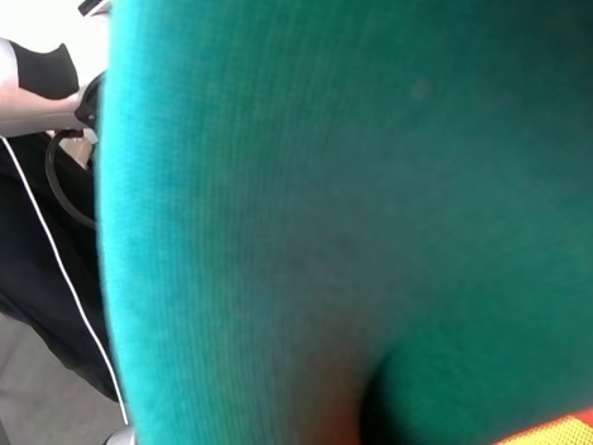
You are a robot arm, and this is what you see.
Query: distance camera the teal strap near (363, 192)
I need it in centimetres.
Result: 5.7
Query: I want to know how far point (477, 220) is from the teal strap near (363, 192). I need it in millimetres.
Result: 14
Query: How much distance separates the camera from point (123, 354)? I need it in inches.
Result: 2.3
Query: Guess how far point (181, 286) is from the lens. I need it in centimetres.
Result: 5.3
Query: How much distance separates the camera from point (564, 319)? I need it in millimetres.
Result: 63
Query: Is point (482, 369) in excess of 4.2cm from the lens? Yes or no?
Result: Yes.
